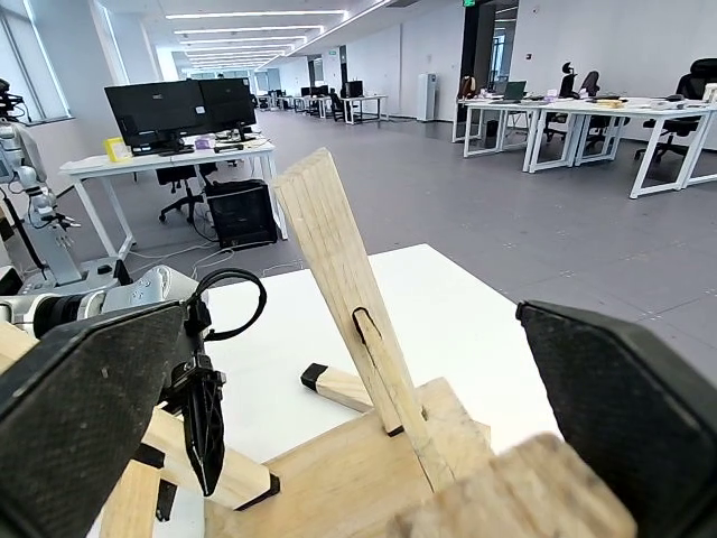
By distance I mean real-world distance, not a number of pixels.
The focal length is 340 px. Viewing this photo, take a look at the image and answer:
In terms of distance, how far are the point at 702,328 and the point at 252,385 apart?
1.982 metres

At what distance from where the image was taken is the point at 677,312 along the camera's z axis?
1609mm

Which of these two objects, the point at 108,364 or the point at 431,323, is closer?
the point at 108,364

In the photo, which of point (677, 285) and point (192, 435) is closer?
point (192, 435)

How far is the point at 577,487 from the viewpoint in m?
0.067

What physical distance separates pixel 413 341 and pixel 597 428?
0.451 m

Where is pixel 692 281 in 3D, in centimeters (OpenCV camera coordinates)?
(181.2, -4.8, 180.7)

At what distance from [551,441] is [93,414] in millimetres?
93

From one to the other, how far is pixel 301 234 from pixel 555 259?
7.731 feet

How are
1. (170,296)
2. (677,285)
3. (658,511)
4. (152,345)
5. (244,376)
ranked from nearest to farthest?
(658,511) → (152,345) → (170,296) → (244,376) → (677,285)

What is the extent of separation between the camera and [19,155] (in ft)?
4.861

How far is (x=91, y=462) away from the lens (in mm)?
63

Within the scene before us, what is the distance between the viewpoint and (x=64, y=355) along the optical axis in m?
0.058

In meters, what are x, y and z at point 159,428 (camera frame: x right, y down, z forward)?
(-0.138, 0.098, 0.243)

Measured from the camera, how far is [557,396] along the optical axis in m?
0.076

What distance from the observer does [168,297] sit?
11.80 inches

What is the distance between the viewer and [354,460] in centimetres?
31.4

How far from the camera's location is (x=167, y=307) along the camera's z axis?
9.7 cm

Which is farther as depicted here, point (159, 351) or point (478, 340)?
point (478, 340)

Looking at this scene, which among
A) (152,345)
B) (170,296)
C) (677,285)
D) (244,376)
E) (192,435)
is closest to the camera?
(152,345)

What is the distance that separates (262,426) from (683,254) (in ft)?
8.905

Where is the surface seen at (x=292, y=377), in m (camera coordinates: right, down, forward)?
(-0.082, 0.116, 0.457)

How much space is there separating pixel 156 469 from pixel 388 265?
0.545 meters
